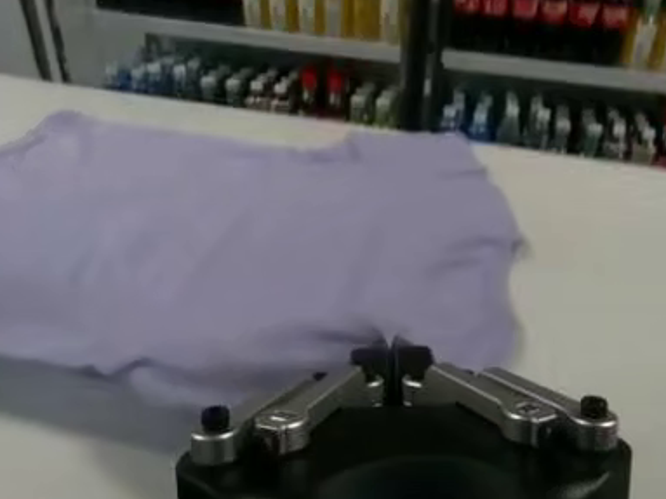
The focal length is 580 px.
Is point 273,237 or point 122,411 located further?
point 273,237

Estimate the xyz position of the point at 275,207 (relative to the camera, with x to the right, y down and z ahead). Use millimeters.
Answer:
(-53, -40, 572)

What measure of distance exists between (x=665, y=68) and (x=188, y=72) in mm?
1267

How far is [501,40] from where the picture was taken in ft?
4.672

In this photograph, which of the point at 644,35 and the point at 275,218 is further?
the point at 644,35

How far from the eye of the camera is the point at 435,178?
640mm

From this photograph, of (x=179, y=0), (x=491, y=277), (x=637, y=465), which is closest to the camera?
(x=637, y=465)

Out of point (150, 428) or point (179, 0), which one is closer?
point (150, 428)

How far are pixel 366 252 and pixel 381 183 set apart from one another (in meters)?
0.141

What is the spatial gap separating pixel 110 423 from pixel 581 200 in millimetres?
496

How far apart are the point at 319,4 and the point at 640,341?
4.329 feet

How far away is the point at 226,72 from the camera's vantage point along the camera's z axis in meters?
1.766

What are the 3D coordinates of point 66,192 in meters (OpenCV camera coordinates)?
(-0.252, -0.054, 0.588)

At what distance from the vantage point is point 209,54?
1864 mm

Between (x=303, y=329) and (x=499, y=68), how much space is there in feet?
3.920

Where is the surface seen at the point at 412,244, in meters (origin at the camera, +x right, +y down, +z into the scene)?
(0.073, -0.004, 0.516)

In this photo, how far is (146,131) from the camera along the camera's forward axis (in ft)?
2.387

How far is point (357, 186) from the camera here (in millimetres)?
615

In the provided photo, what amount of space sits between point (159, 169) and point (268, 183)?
11.8cm

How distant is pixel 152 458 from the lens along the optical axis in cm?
32.8

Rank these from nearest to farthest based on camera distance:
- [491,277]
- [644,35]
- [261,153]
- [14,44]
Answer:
1. [491,277]
2. [261,153]
3. [644,35]
4. [14,44]

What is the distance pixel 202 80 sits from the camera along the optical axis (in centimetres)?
168.5

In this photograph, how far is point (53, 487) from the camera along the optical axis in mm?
314
